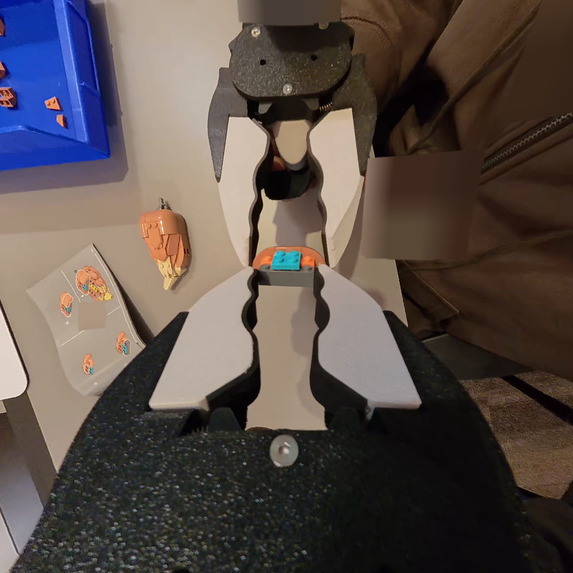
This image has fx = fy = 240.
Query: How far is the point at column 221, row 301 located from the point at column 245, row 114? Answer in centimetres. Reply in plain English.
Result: Going straight from the point at column 221, row 301 to the point at column 245, row 114 covers 12.1 centimetres.
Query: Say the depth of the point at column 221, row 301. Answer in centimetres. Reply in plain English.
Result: The depth of the point at column 221, row 301 is 9.9 centimetres.
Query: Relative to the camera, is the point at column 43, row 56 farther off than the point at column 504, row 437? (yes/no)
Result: no
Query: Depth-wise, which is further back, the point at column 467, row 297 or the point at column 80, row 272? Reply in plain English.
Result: For the point at column 467, row 297 versus the point at column 80, row 272, the deeper object is the point at column 80, row 272.
